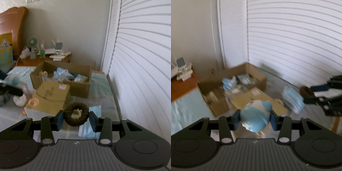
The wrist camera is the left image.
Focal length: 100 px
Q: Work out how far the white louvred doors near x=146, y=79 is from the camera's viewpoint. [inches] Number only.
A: 8.2
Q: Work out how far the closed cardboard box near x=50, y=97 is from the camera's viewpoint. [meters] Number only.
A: 0.249
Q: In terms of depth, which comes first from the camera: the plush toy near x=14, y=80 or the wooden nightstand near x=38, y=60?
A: plush toy
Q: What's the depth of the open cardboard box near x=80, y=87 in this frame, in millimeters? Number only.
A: 327
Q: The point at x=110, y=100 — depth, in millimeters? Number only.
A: 354
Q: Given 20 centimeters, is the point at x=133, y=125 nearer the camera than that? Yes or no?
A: yes
